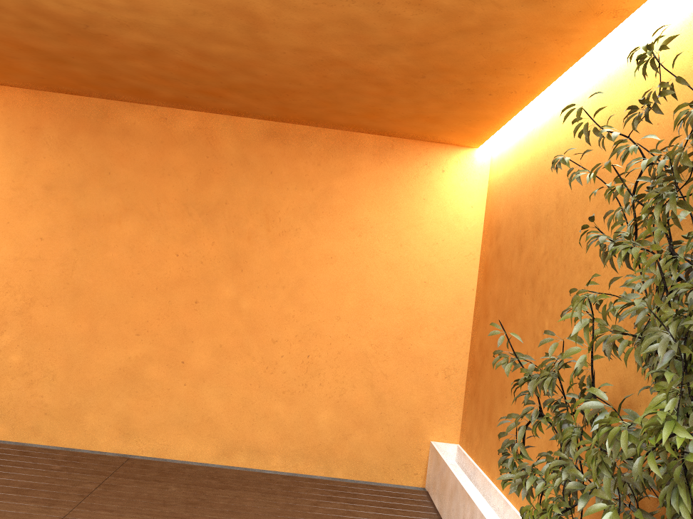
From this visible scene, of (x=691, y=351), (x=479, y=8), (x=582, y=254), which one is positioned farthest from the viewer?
(x=582, y=254)

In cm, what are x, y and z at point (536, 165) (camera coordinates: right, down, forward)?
(130, -64, 432)

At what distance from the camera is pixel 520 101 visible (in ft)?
13.8

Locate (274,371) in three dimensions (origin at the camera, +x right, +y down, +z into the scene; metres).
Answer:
(-0.62, 0.96, 5.45)

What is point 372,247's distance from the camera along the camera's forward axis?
553 centimetres

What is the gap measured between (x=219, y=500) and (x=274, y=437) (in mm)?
981

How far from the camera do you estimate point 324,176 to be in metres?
5.54

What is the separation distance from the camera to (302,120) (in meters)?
5.39

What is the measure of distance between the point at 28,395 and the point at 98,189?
6.06 feet

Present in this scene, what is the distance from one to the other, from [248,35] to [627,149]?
2217mm

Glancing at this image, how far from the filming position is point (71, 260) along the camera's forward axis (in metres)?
5.42

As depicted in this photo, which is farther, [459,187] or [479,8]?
[459,187]

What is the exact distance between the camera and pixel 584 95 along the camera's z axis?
142 inches

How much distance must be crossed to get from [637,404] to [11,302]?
490cm

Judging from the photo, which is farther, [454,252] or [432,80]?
[454,252]

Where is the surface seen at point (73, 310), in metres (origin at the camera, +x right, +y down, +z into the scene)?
(-2.33, 0.44, 5.40)

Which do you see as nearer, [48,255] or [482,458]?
[482,458]

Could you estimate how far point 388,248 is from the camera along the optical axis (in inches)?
218

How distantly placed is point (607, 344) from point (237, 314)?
3.75 metres

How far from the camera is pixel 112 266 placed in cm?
543

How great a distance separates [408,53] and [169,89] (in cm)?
219

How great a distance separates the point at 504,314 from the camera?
4.63 metres

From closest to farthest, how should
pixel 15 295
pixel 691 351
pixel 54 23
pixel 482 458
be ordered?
pixel 691 351 → pixel 54 23 → pixel 482 458 → pixel 15 295
